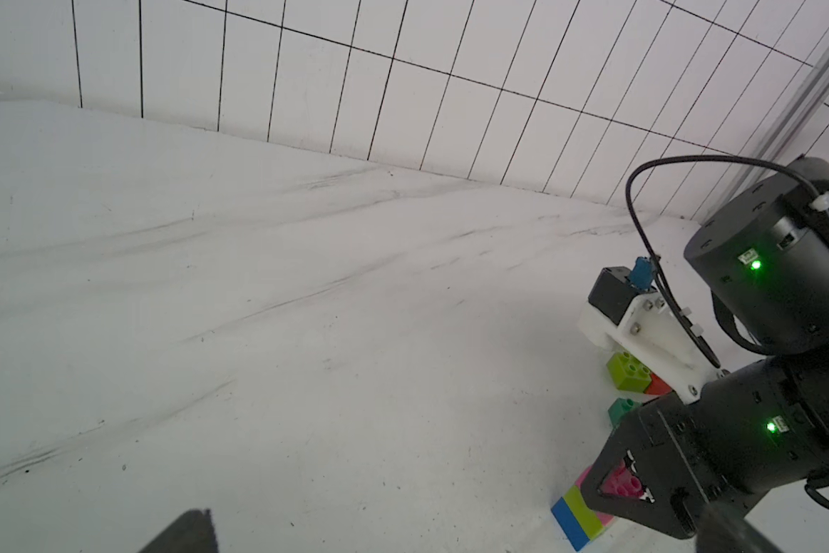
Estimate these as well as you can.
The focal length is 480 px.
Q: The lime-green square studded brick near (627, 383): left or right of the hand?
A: right
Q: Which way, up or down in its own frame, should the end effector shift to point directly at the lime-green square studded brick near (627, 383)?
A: down
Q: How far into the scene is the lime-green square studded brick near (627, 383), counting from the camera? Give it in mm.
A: 476mm
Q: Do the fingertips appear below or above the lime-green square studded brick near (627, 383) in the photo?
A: below
